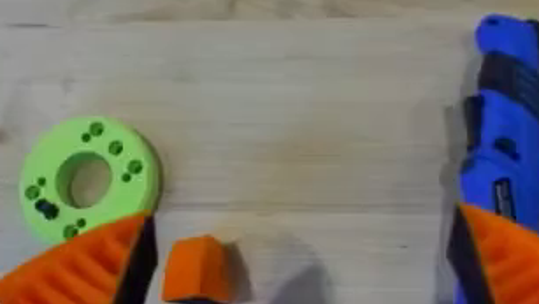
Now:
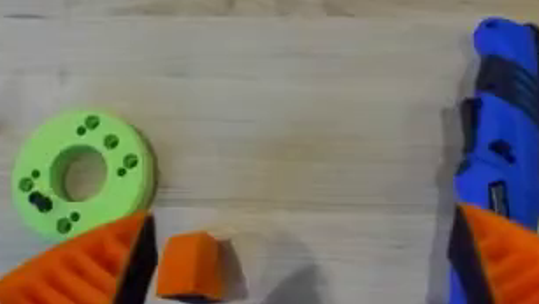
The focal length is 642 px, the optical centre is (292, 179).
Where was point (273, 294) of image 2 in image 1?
[279, 296]
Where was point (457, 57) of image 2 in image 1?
[459, 54]
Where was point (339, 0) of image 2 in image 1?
[340, 2]
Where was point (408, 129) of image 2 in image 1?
[411, 128]
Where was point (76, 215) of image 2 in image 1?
[82, 221]
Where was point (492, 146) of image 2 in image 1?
[496, 144]
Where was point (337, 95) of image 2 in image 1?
[340, 96]
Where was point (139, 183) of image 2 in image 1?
[144, 188]
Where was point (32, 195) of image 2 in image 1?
[39, 203]
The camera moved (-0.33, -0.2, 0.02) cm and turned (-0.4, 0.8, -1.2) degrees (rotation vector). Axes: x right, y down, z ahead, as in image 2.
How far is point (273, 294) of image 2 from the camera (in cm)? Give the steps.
In image 1: (279, 296)
Lens distortion: small
Without the rotation = (279, 296) rotated by (0.4, -0.8, 1.2) degrees = (268, 291)
Disparity in x = 268 − 273 = -5 px, too small to triangulate
Depth by eye ≈ 40.5 cm
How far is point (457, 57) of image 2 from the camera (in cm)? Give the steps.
In image 1: (459, 54)
Lens distortion: small
Without the rotation = (459, 54) rotated by (0.4, -0.8, 1.2) degrees = (452, 53)
Disparity in x = 452 − 457 = -5 px, too small to triangulate
Depth by eye ≈ 43.1 cm
